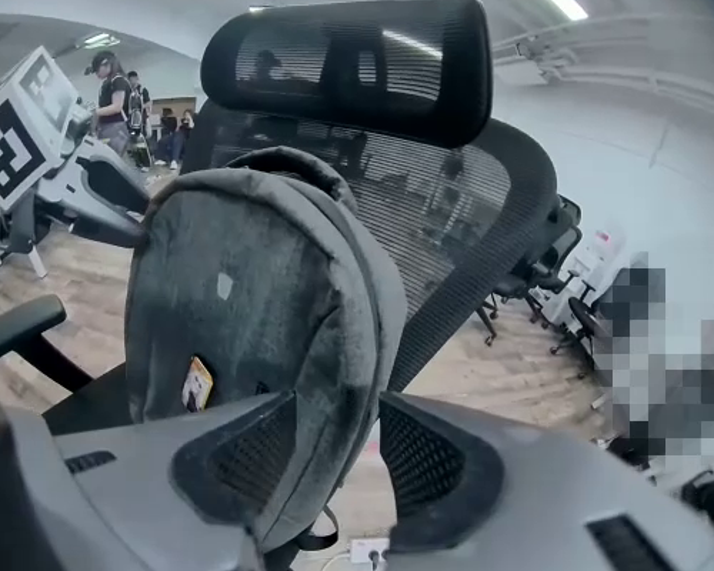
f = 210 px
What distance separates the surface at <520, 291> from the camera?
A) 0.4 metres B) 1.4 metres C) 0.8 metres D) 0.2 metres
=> B)
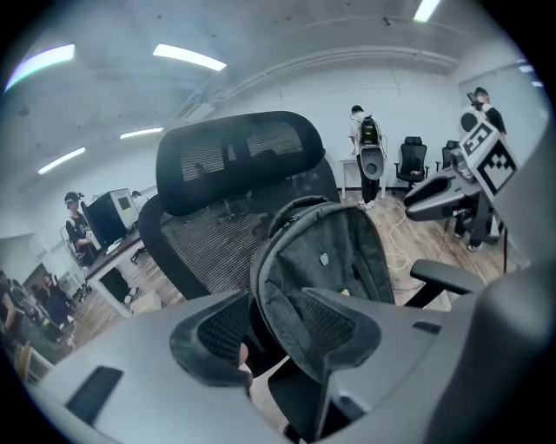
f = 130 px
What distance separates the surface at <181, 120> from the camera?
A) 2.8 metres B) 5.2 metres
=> A)
